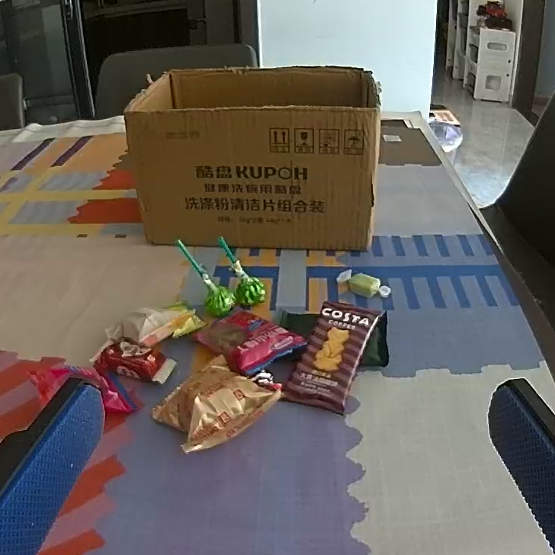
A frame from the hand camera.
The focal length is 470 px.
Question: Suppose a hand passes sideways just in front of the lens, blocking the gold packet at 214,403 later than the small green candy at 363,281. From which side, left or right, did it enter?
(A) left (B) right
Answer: B

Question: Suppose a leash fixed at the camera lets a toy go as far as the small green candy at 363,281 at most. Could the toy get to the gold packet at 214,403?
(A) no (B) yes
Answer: B

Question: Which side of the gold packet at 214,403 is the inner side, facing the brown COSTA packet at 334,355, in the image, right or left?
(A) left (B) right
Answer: B

